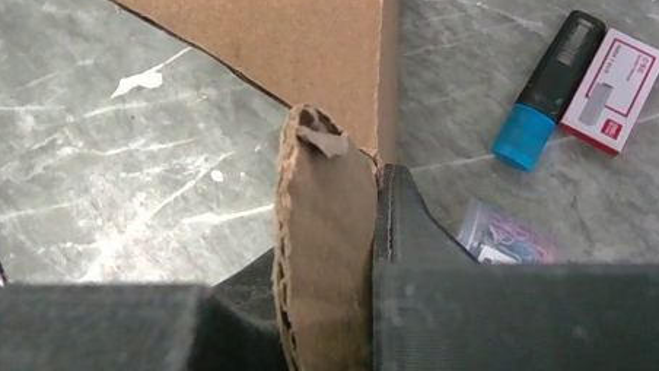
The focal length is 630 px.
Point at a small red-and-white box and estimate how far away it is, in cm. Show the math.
Location: (615, 86)
Edge pixels: (587, 142), (638, 41)
Apparent size = √((638 - 587)² + (142 - 41)²) = 113 px
Real size ≈ 6.9 cm
Distance from the camera = focal length · real size / apparent size = 630 · 6.9 / 113 = 38.5 cm
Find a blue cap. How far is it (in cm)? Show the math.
Location: (525, 132)
Edge pixels: (509, 162), (537, 111)
Apparent size = √((537 - 509)² + (162 - 111)²) = 58 px
Real size ≈ 3.4 cm
Distance from the camera = focal length · real size / apparent size = 630 · 3.4 / 58 = 36.9 cm
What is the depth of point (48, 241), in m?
0.374
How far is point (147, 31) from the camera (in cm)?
41.5
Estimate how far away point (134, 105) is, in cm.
39.9
